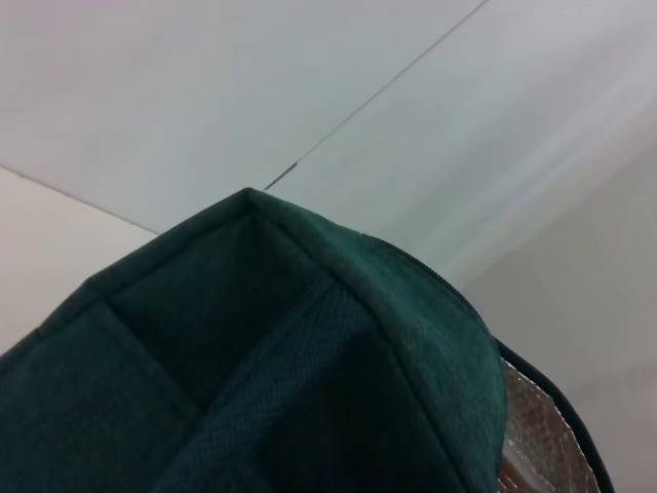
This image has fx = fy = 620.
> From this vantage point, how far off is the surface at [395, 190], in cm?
81.3 cm
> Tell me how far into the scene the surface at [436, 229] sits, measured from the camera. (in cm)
103.1 cm
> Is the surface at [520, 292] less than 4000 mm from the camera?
yes
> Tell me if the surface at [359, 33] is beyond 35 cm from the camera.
yes
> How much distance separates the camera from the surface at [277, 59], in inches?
19.2 in
